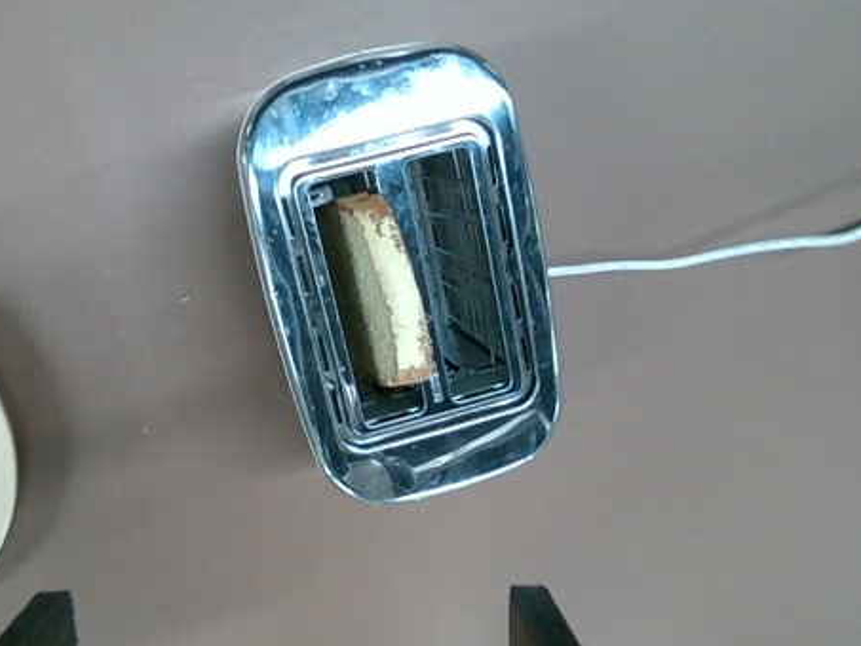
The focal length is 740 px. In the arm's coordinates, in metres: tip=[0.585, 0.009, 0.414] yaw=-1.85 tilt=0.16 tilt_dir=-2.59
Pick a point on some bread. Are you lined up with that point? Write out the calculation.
Bread: pixel (379, 293)
Where the gripper would land: (259, 292)
Offset right in the image ≈ 0.056 m
Offset up in the image ≈ 0.033 m
Image right, in the arm's axes = (cos(yaw), sin(yaw)) = (cos(-1.85), sin(-1.85)) = (-0.276, -0.961)
Image up, in the arm's axes = (-sin(yaw), cos(yaw)) = (0.961, -0.276)
Move = offset right × image right + offset up × image up = 0.056 × (-0.276, -0.961) + 0.033 × (0.961, -0.276) = (0.016, -0.063) m
New position = tip + move = (0.585, 0.009) + (0.016, -0.063) = (0.601, -0.054) m
Distance to move = √(0.016² + (-0.063)²) = 0.065 m
Lined up (within 0.02 m)? 0.065 ≥ 0.02, so no
